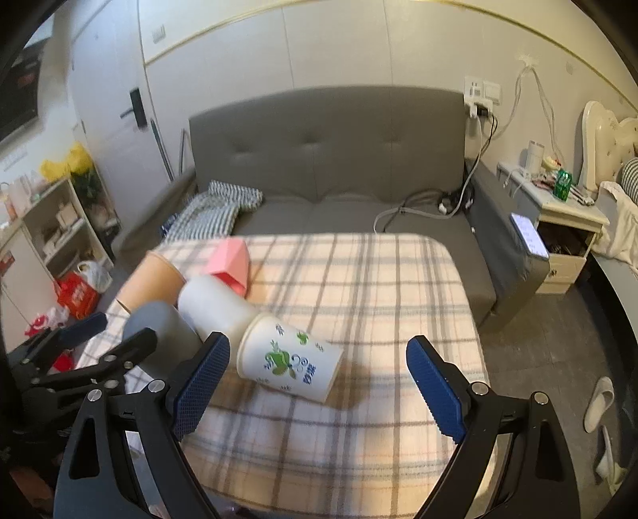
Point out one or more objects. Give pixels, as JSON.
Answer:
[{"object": "nightstand", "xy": [570, 224]}]

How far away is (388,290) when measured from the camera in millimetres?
310

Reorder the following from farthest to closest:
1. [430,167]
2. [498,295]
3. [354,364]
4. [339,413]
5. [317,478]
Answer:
[430,167]
[498,295]
[354,364]
[339,413]
[317,478]

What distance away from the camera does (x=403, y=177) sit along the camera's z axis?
2.704ft

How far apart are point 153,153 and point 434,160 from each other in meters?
1.45

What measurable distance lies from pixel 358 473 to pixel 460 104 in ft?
3.28

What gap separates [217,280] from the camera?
27.0cm

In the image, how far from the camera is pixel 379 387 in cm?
21.7

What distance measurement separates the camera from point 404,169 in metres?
0.81

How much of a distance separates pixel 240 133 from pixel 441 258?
899 mm

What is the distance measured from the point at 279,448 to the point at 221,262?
0.23 meters

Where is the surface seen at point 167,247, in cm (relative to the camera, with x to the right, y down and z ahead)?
(-32.4, -4.4, 45.4)

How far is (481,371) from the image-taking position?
204 millimetres

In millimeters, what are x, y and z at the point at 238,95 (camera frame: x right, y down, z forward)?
(-353, -753, 839)

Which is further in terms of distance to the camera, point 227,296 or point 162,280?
point 162,280

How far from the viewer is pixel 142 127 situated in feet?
3.15

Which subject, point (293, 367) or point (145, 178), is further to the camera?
point (145, 178)

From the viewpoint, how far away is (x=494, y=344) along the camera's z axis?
694 mm
